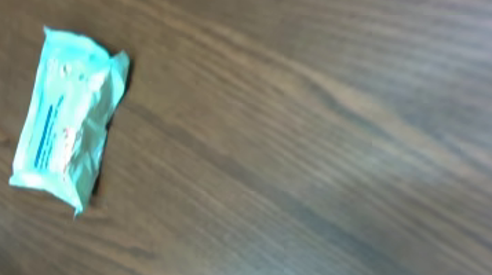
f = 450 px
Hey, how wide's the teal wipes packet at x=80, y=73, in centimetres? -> About 6.2 cm
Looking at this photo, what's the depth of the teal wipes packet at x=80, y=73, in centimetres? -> About 31.6 cm
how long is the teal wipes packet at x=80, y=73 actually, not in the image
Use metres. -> About 0.117 m
